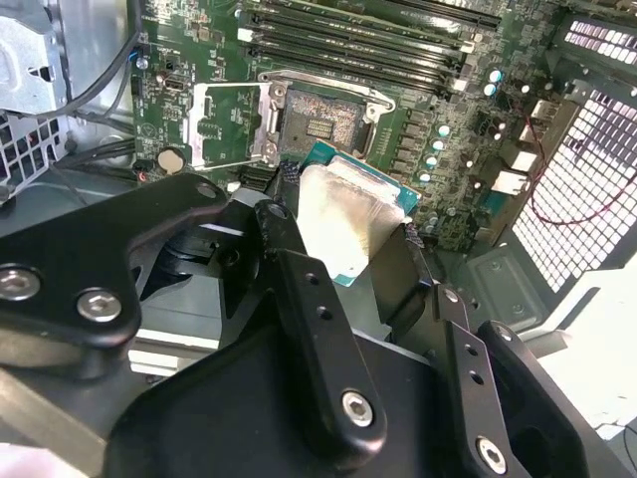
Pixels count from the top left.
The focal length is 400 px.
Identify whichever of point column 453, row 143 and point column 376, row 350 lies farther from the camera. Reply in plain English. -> The farther one is point column 453, row 143.
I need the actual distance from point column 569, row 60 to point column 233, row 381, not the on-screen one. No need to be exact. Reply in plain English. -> They're about 31 cm apart.
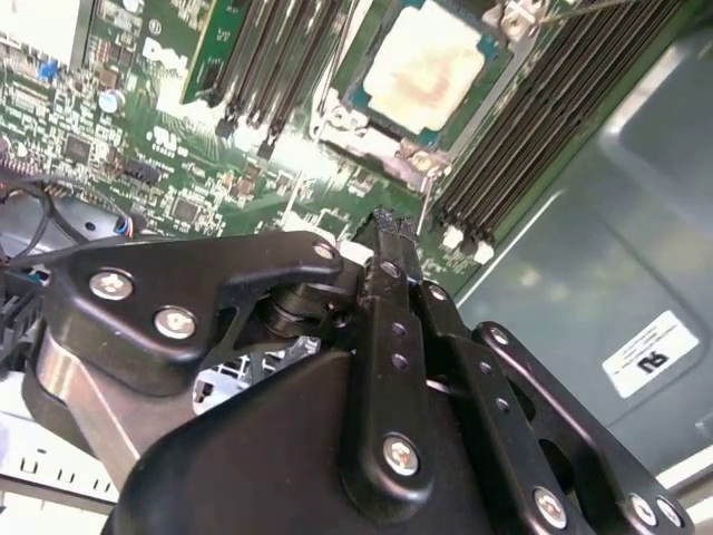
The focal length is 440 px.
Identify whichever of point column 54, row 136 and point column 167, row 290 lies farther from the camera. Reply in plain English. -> The farther one is point column 54, row 136.
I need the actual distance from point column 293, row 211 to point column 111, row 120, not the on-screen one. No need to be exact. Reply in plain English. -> They're about 10 cm apart.
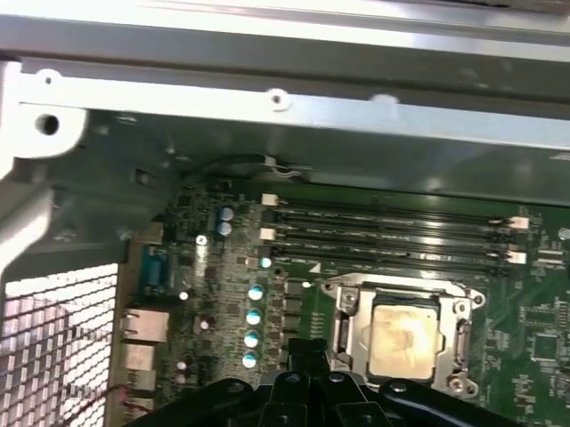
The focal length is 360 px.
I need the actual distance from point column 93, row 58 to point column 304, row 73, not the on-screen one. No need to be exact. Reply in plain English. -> They're about 5 cm apart.
